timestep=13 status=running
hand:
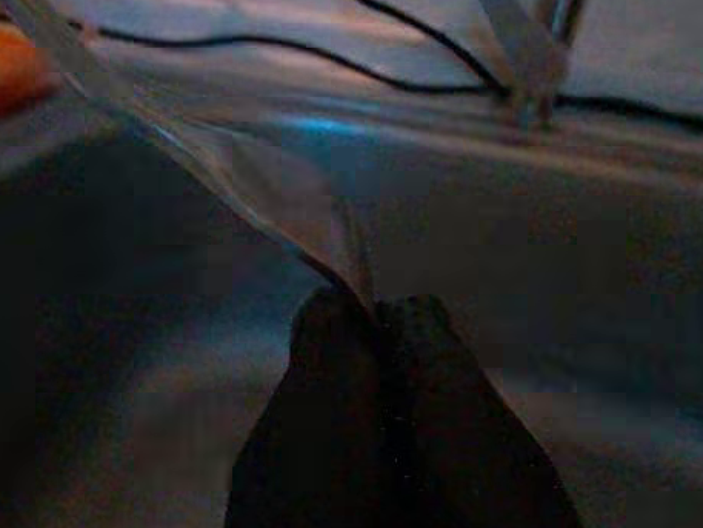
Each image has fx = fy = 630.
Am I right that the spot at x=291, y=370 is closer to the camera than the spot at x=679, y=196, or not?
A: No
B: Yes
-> B
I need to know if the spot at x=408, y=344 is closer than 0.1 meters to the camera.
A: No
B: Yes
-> B
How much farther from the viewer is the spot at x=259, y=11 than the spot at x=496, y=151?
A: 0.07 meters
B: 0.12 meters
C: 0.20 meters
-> A
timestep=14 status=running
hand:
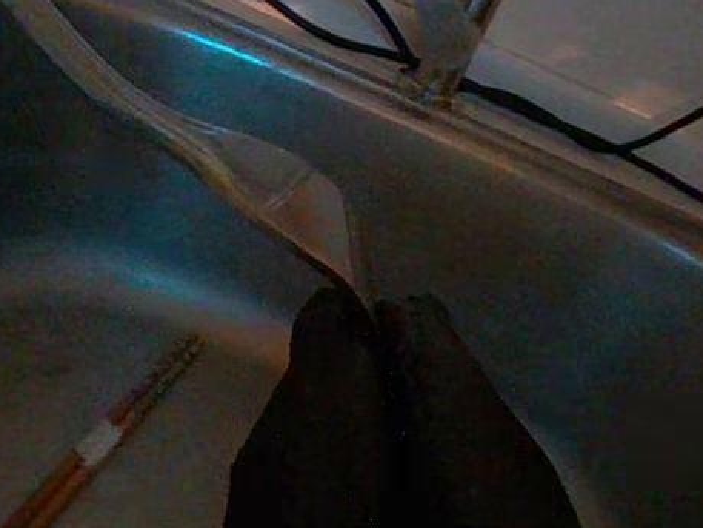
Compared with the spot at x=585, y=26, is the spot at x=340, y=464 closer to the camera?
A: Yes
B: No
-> A
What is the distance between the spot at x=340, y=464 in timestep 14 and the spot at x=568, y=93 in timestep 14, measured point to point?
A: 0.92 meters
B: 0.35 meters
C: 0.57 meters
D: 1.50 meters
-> B
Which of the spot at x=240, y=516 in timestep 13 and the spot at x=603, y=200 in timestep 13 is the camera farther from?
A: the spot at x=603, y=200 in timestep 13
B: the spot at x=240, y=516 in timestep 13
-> A
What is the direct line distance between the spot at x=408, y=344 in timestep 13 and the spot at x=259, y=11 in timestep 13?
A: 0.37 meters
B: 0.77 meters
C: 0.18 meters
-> A
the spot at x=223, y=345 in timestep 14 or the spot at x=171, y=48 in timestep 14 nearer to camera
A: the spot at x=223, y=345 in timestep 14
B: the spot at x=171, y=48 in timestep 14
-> B
